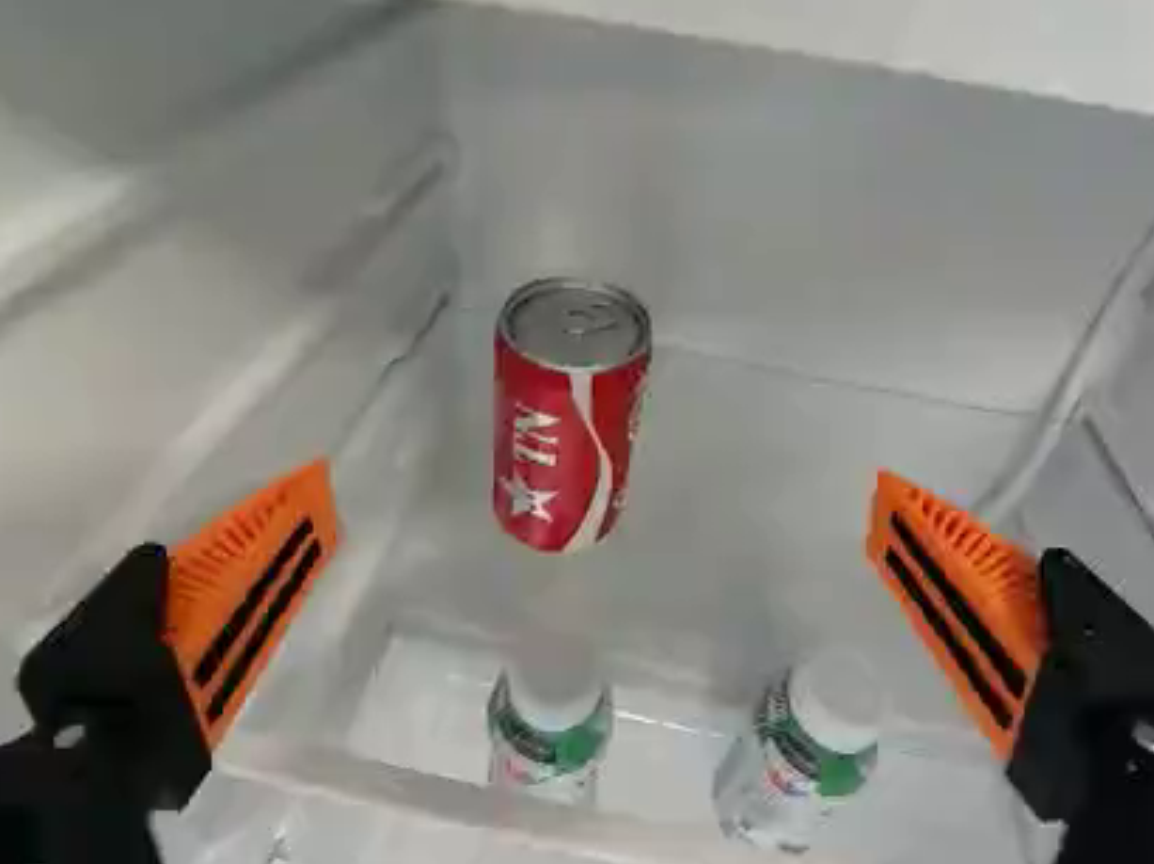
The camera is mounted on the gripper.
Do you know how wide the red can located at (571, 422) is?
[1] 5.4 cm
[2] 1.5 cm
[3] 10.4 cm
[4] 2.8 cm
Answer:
[1]
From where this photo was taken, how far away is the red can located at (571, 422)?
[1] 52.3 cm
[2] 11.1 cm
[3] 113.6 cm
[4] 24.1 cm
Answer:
[4]
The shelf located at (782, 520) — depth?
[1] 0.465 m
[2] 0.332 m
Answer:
[1]
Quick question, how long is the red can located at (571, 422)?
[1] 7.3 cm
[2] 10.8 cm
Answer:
[2]
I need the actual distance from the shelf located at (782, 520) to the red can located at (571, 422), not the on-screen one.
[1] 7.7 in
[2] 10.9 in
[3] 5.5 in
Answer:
[2]
